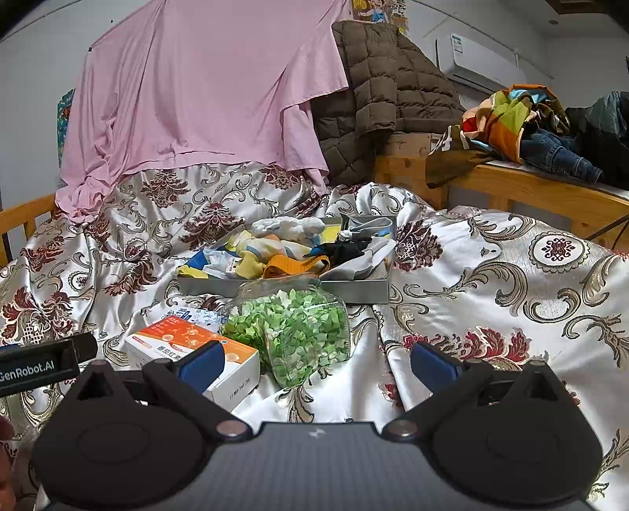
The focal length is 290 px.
Who is nearer to the camera, the point at 388,176 or the point at 317,348?
Answer:
point at 317,348
Say the depth of the point at 227,203. Use cm.
Answer:
73.5
What's the length of the vector from the point at 218,244 to the point at 227,203? Use cm.
Answer:
19.3
How long would a straight line from the point at 317,348 to the point at 360,339 be? Use cm.
Answer:
5.1
